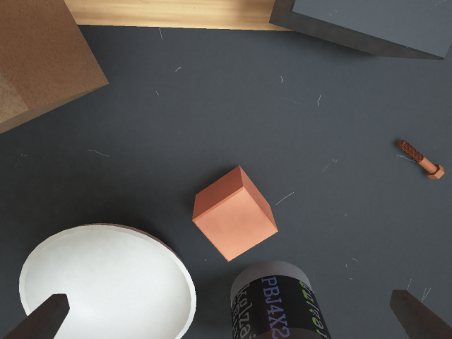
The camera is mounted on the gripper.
Tell me whether the bolt seen at x=421, y=160 is above or below the gripper axis in the wrist view, and how far.
=> Up: 1.6 cm
Which of the block seen at x=233, y=214 or the bowl seen at x=111, y=283 is nearest the gripper's fingertips?
=> The block
How far are the gripper fingertips from the surface at x=373, y=188?
=> Roughly 13.4 cm
Estimate the camera's range to the bolt seen at x=421, y=160.
=> Roughly 18.4 cm
What left-right shift would put the TCP in line with the bolt seen at x=421, y=160?
=> Right: 11.3 cm
How far ahead, along the approach direction, is the surface at x=199, y=127 from the gripper fingers?
=> Roughly 9.5 cm
To center the gripper on the surface at x=199, y=127, go left or right?
=> Left
What's the left-right and up-down distance between where the gripper is pointing and the surface at x=48, y=22?
=> Left: 7.5 cm, up: 8.7 cm
